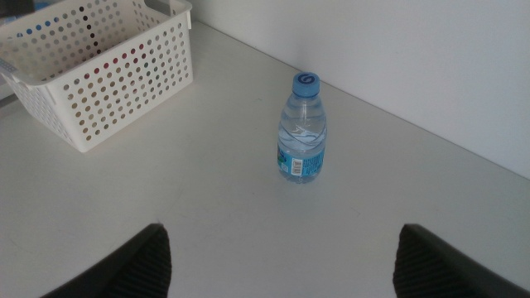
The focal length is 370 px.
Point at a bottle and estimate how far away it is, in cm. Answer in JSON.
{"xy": [301, 132], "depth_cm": 45.6}
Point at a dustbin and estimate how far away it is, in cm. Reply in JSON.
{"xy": [98, 79], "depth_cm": 52.6}
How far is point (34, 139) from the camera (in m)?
0.60
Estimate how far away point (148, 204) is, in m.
0.51
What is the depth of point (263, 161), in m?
0.56
